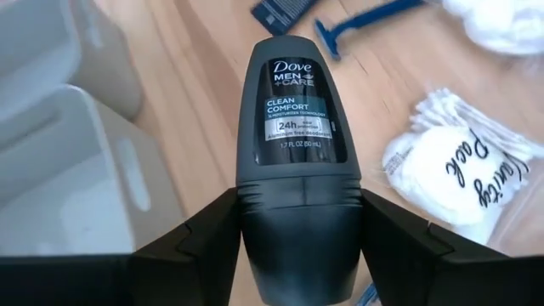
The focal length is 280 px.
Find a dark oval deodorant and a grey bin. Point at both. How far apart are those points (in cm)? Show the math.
Dark oval deodorant: pixel (297, 167), depth ≈ 8.7 cm
Grey bin: pixel (63, 43), depth ≈ 28.9 cm
Difference across the image ≈ 26.2 cm
Depth difference = 28.9 - 8.7 = 20.2 cm
Straight-line distance = √(difference across the image² + depth difference²) = √(26.2² + 20.2²) = 33.1 cm
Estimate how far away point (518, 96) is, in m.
0.203
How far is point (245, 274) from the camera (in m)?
0.212
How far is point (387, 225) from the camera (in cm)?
7.8
